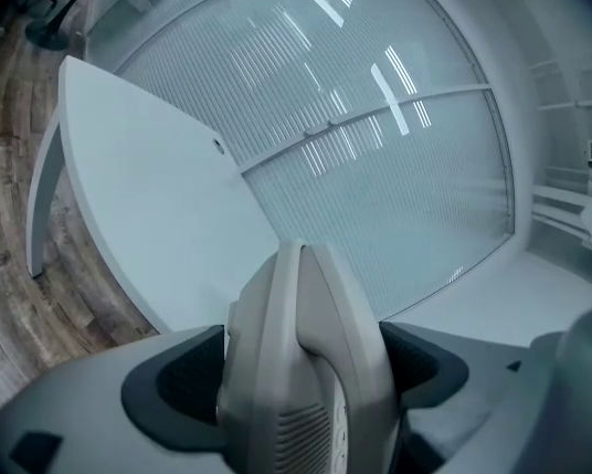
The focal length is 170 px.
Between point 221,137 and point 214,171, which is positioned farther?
point 221,137

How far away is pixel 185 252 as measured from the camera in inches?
9.04

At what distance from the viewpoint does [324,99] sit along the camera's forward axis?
602 millimetres

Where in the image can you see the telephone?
[302, 382]

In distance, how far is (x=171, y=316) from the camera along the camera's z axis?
0.16m

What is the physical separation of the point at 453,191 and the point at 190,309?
119.6cm

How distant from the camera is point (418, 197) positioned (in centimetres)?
72.0

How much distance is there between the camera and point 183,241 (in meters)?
0.24

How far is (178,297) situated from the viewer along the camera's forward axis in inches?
7.10

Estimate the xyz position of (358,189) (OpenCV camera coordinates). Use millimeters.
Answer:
(286, -223, 726)

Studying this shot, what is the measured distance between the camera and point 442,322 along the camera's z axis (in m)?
0.74

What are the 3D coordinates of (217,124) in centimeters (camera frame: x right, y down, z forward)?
(-35.1, -49.4, 62.8)

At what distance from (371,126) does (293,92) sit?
0.38m

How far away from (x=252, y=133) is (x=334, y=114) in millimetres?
357

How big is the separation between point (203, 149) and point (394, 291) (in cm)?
113.1

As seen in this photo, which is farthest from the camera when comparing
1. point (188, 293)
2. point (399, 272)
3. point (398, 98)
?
point (399, 272)

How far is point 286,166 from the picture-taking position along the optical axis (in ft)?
2.31

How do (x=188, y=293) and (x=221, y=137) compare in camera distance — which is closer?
(x=188, y=293)
